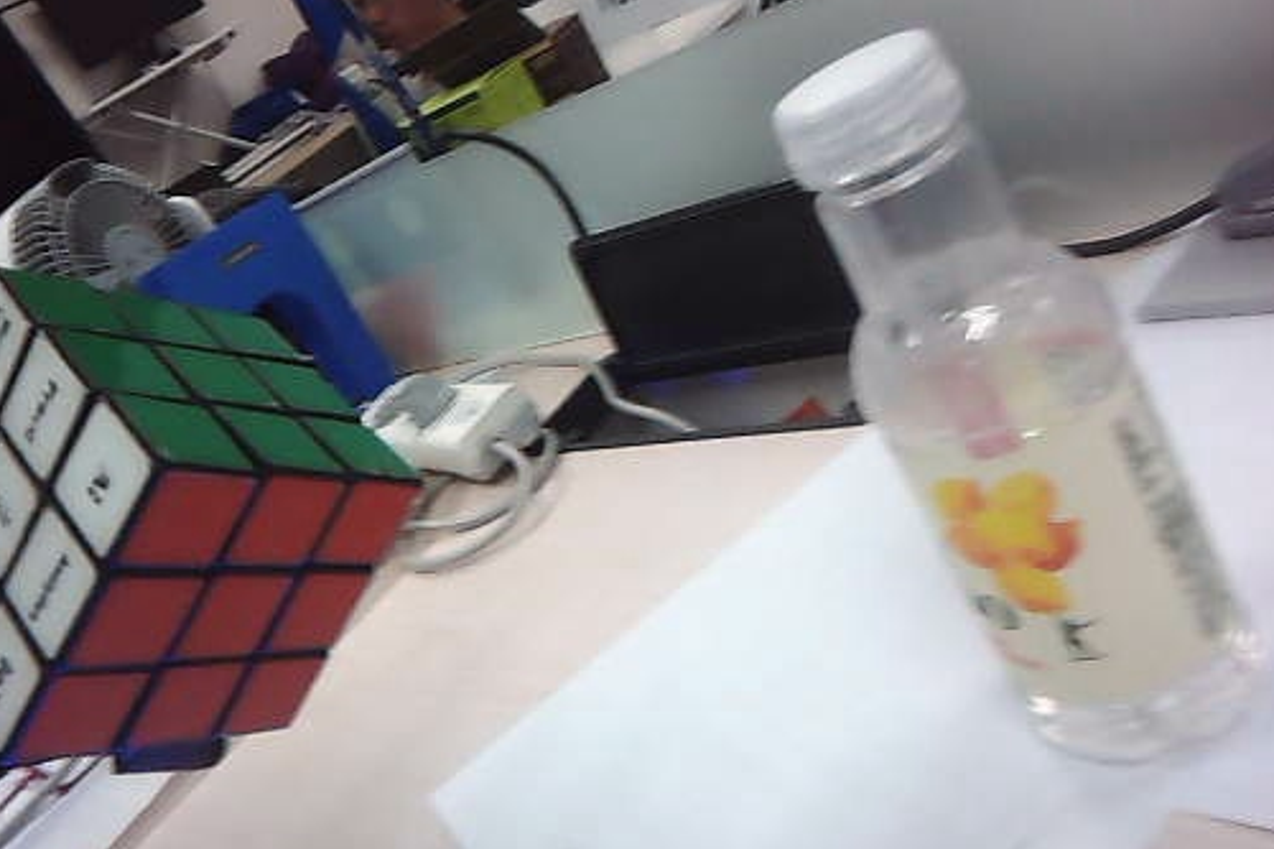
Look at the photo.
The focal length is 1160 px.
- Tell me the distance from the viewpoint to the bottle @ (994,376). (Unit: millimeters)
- roughly 276 millimeters
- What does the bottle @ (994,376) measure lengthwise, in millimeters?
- roughly 201 millimeters
